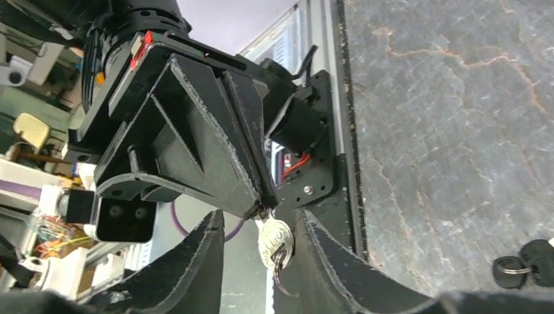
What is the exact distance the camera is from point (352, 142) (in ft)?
1.621

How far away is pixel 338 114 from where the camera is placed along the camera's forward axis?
524 millimetres

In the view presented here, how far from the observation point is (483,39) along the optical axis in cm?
41.6

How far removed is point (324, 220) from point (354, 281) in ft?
1.287

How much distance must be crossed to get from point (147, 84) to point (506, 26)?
362 mm

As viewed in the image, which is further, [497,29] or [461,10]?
[461,10]

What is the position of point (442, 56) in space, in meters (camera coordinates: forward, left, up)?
(0.446, -0.176, 0.107)

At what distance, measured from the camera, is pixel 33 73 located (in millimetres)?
798

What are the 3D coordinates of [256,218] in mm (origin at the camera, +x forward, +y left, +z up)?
(160, 8, -24)

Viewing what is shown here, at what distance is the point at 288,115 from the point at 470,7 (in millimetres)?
226

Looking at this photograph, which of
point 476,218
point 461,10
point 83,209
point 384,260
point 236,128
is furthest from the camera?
point 461,10

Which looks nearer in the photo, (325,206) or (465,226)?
(465,226)

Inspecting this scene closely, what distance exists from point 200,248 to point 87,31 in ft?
0.691

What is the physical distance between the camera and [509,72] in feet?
1.245

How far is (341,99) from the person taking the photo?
1.758 feet

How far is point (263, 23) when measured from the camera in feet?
2.564

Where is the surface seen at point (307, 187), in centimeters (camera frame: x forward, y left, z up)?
(50.2, -3.7, -3.8)

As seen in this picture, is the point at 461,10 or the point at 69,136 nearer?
the point at 69,136

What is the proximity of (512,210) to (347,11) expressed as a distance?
396 millimetres

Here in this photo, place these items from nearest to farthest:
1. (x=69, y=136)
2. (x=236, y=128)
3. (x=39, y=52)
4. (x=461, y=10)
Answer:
(x=236, y=128)
(x=69, y=136)
(x=461, y=10)
(x=39, y=52)

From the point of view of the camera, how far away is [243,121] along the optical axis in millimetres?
185

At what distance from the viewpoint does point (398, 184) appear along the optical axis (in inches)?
16.48

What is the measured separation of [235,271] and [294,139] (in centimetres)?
19.9
